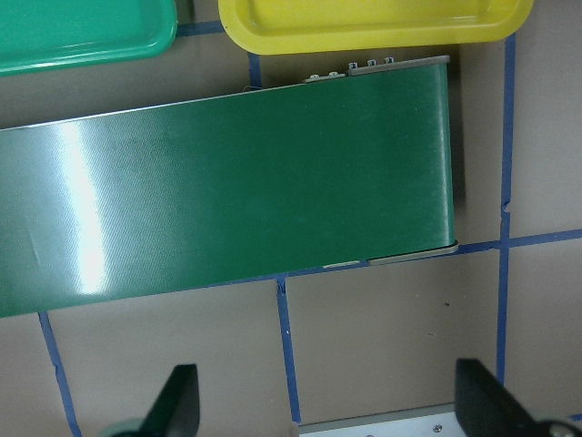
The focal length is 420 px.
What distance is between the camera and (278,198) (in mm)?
340

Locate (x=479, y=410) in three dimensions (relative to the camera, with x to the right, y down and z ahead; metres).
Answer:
(0.055, 0.058, 0.126)

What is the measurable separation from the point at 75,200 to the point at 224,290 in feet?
0.546

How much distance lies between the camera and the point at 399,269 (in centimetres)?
43.7

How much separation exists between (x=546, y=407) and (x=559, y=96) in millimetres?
360

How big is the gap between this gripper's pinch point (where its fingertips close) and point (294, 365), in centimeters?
31.7

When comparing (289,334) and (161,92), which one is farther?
(289,334)

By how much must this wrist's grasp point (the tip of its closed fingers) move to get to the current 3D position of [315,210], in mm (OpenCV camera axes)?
(5, -64, 184)

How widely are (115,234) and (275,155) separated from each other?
0.472 feet

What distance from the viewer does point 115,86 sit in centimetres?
37.3

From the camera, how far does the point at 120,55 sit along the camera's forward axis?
34.5 centimetres

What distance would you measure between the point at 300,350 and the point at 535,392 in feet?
0.938

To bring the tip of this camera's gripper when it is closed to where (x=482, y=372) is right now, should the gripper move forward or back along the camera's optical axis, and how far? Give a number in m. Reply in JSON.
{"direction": "back", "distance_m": 0.028}

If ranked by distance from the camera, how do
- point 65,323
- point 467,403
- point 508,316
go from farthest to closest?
point 508,316 > point 65,323 > point 467,403

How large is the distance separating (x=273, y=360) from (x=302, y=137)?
253 mm

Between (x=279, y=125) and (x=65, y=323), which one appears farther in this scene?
(x=65, y=323)

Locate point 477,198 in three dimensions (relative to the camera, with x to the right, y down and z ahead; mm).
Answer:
(183, -17, 423)

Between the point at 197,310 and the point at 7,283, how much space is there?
16.8cm

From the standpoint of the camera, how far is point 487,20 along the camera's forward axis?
1.186ft

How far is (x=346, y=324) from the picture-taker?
17.71 inches

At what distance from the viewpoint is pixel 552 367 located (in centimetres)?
48.4

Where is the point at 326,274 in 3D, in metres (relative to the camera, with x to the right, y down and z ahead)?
(0.032, 0.060, 0.433)

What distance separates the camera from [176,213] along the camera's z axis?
1.108 feet

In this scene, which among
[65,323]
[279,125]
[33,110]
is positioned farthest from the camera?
[65,323]

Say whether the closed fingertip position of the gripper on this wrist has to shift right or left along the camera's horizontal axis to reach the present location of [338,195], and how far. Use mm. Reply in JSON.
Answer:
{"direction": "right", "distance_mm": 24}

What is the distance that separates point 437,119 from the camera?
0.332 m

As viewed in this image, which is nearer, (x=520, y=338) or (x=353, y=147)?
(x=353, y=147)
